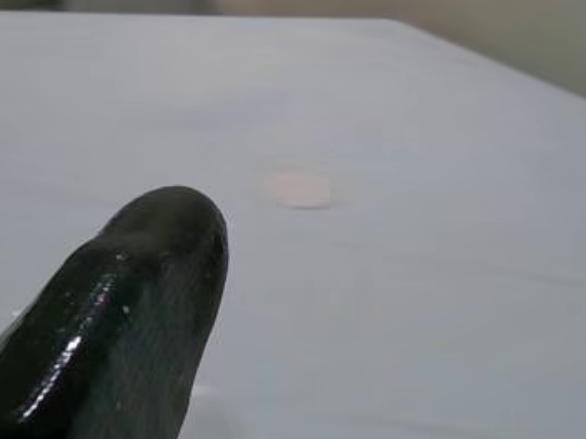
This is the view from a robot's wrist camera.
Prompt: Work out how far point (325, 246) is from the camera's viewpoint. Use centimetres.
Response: 35.0 cm

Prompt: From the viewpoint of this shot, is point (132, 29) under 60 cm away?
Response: No

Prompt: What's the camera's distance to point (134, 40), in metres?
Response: 0.815 m

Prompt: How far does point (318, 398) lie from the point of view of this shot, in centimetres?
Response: 26.0 cm

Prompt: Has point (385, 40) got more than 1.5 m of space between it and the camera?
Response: No

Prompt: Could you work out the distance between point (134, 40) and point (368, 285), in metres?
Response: 0.588 m

